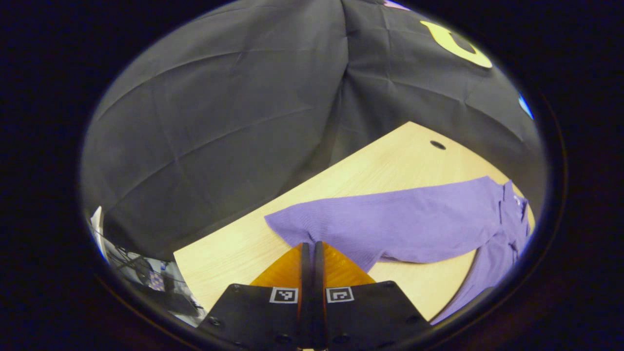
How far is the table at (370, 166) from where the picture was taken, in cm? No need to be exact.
about 27 cm
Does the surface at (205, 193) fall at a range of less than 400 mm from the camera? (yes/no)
no
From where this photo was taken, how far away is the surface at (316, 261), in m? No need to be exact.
about 0.10 m
